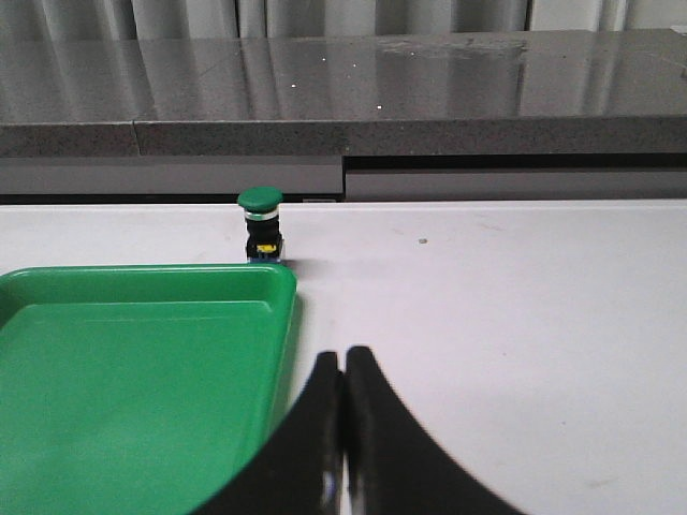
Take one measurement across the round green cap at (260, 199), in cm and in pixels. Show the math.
Actual span ≈ 3.7 cm
Edge pixels: (237, 199), (281, 199)
Span in the image = 281 - 237 = 44 px
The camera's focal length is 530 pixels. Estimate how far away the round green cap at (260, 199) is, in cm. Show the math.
Depth = focal length · actual span / span in the image = 530 · 3.7 / 44 = 44.6 cm
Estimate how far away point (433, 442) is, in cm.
7.8
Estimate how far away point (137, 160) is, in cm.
60.4
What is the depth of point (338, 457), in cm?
7.7
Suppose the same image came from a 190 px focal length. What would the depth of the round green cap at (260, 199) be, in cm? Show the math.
Depth = focal length · actual span / span in the image = 190 · 3.7 / 44 = 16.0 cm
